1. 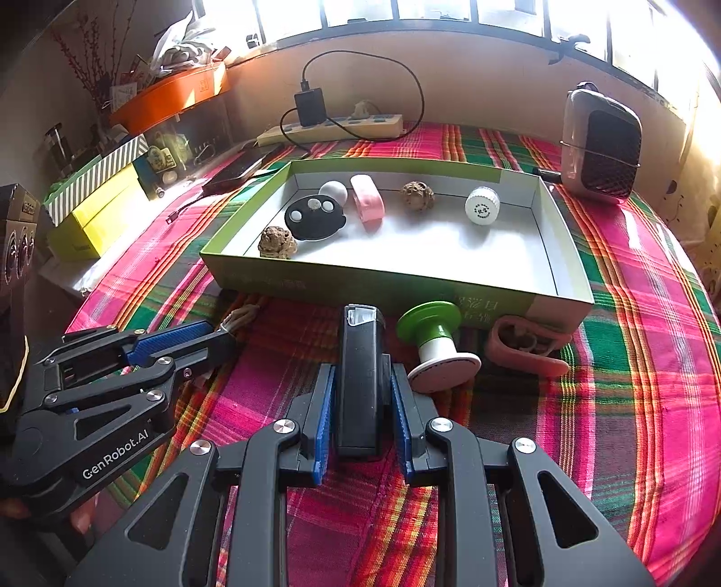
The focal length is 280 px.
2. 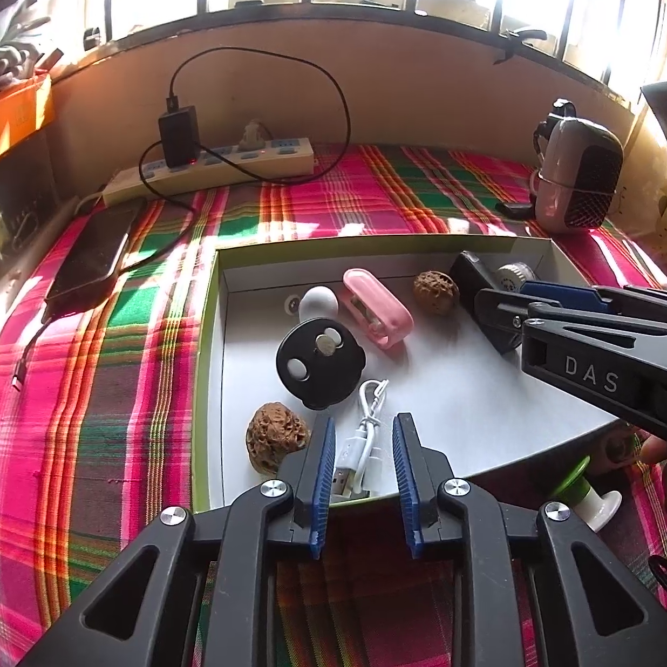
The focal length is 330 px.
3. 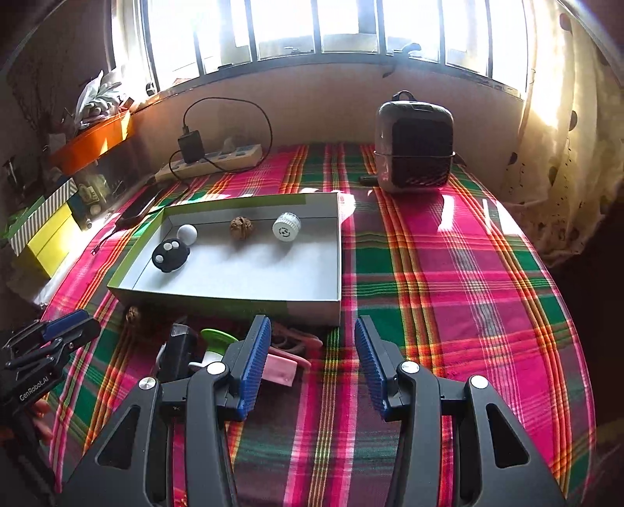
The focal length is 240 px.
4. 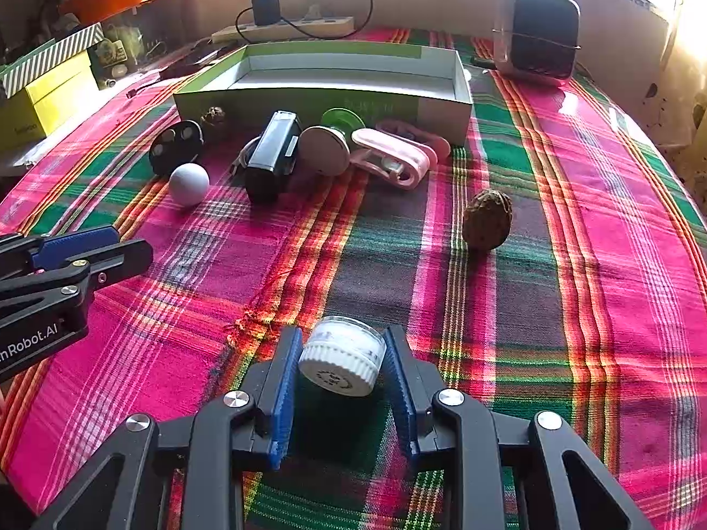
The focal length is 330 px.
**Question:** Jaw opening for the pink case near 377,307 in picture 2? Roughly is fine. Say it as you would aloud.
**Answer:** Twenty-five millimetres

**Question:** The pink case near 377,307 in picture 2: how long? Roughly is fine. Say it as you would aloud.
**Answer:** Forty-nine millimetres

